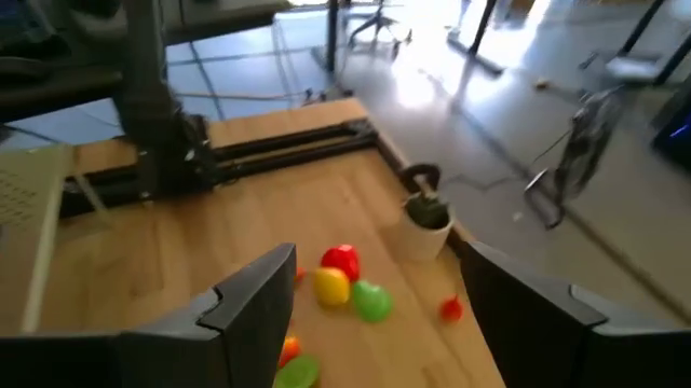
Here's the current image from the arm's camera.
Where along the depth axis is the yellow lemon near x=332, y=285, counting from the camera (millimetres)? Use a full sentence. The range from the camera to the yellow lemon near x=332, y=285 is 454 mm.
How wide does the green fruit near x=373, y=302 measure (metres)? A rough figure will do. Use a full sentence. Edge to edge, the green fruit near x=373, y=302 spans 0.05 m.
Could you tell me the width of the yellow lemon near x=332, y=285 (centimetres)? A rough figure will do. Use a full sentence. Width-wise, the yellow lemon near x=332, y=285 comes in at 5 cm.
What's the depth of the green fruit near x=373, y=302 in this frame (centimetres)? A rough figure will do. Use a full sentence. The depth of the green fruit near x=373, y=302 is 46 cm.
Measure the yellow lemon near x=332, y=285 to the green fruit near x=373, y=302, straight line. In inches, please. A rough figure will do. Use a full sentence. The distance separating the yellow lemon near x=332, y=285 and the green fruit near x=373, y=302 is roughly 2 in.
